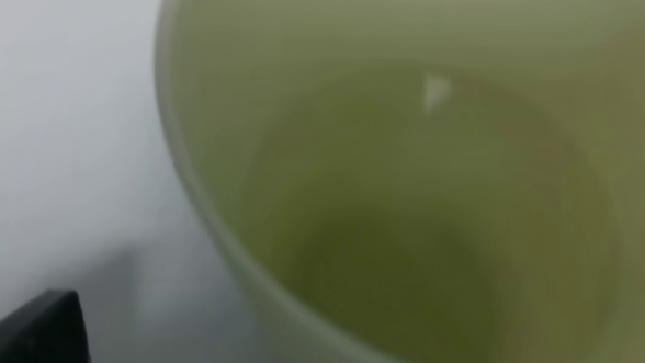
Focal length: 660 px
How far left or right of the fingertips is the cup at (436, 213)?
0.7 in to the right to line up with the cup at (436, 213).
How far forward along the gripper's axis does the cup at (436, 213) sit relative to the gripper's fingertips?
Roughly 1.8 in ahead of the tips.
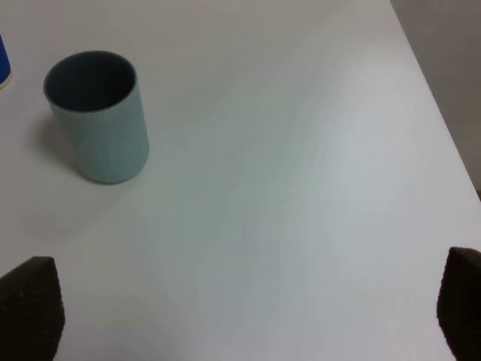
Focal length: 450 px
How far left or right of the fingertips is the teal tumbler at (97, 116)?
4.0 in to the left to line up with the teal tumbler at (97, 116).
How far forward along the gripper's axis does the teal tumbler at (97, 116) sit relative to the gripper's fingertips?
Roughly 8.1 in ahead of the tips.
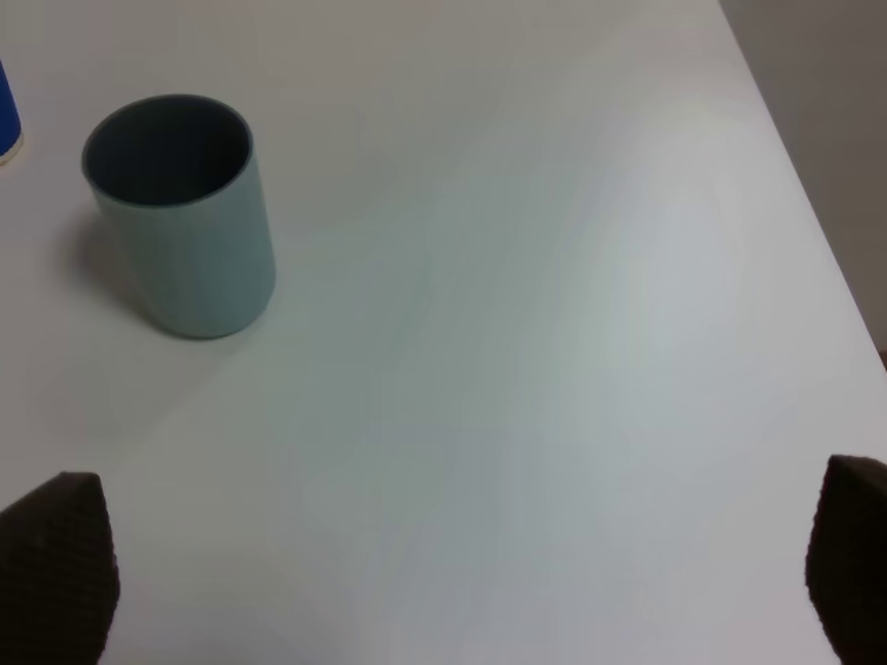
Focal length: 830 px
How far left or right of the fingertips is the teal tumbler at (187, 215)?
3.9 in to the left to line up with the teal tumbler at (187, 215).
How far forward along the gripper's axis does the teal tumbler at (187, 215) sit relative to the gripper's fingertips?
Roughly 8.2 in ahead of the tips.
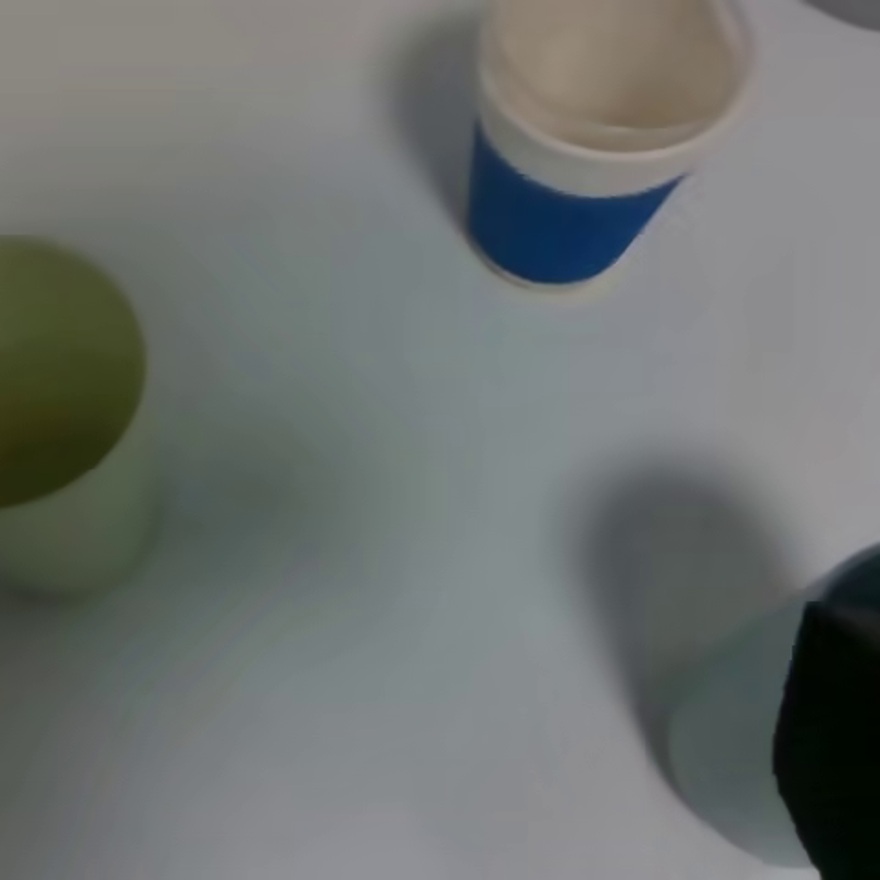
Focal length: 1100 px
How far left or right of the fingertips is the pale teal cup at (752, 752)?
4.1 in to the right to line up with the pale teal cup at (752, 752).
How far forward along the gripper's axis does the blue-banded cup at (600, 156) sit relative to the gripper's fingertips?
Roughly 8.2 in ahead of the tips.
